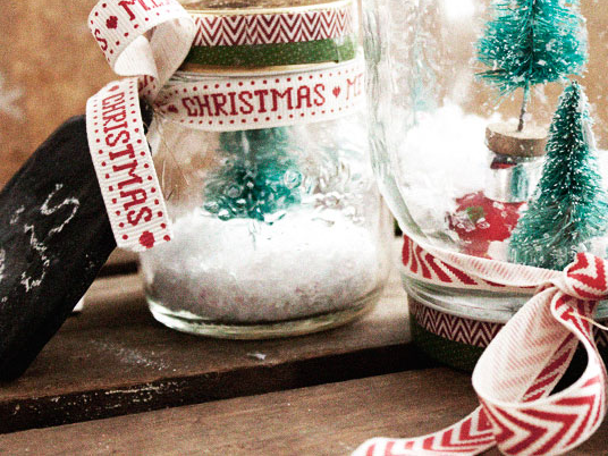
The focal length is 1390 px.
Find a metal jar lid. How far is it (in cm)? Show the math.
Position in the image: (270, 30)
Edges: (197, 32), (356, 25)
Size in the image = sqrt((356 - 197)**2 + (32 - 25)**2) = 159 px
Actual size ~ 4.7 cm
Depth = focal length * actual size / size in the image = 1390 * 4.7 / 159 = 41.1 cm
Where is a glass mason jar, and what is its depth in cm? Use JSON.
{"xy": [267, 184], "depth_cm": 41.6}
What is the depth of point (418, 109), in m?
0.412
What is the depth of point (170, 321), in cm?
43.6
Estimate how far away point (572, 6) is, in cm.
39.0
